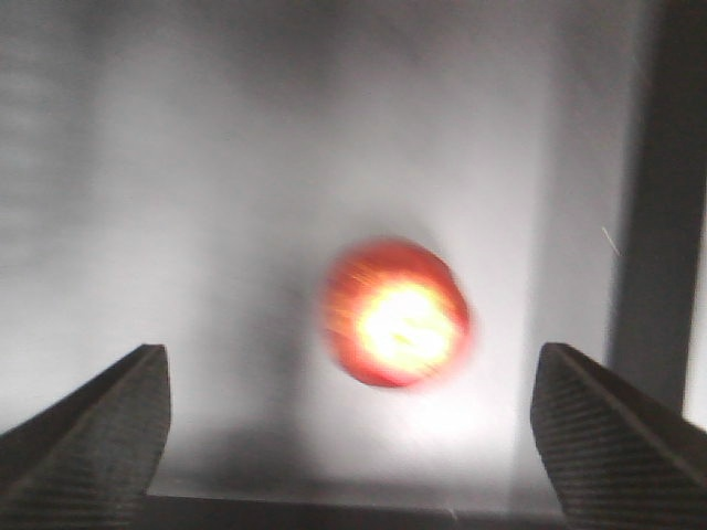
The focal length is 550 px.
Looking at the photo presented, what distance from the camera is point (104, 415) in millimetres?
87

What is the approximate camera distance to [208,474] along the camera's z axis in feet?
1.038

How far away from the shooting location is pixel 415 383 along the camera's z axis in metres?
0.239

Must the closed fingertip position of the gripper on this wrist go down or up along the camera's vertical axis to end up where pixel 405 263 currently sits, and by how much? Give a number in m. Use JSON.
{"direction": "up", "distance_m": 0.023}

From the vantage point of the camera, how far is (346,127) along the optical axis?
30.5 centimetres

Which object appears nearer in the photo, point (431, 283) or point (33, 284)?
point (431, 283)

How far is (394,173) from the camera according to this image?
1.011 ft

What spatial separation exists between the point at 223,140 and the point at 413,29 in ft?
0.398

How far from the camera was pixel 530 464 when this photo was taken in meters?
0.324

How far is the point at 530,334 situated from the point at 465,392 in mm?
50

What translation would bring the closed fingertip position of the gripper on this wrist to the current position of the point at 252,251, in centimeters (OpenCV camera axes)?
(-5.9, -2.8, 18.8)

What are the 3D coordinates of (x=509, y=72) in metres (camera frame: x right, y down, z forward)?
(0.085, -0.097, 0.307)

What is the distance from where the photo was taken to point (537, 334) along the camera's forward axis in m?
0.318

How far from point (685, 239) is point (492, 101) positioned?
0.398ft

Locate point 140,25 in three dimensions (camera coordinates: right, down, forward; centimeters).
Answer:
(-11.7, -12.0, 29.9)

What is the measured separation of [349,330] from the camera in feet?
0.788

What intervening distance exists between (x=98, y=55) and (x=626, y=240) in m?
0.308

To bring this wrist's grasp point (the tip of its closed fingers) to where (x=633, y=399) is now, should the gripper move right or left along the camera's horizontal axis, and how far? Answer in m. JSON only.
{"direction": "right", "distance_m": 0.047}

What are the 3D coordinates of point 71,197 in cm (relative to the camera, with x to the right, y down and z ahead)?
(-15.7, -2.8, 30.3)

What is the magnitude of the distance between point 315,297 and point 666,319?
0.602ft

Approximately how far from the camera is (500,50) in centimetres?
30.6

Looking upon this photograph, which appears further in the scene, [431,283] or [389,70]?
[389,70]

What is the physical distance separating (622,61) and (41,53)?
318mm

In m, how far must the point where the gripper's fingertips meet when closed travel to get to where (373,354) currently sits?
0.120
